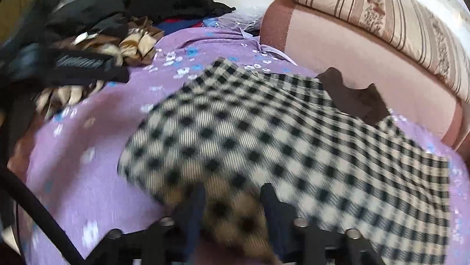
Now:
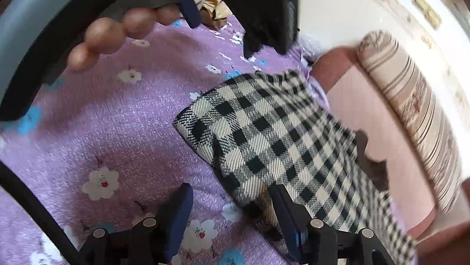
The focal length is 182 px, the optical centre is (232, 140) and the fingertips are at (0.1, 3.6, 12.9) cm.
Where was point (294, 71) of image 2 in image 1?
[217, 61]
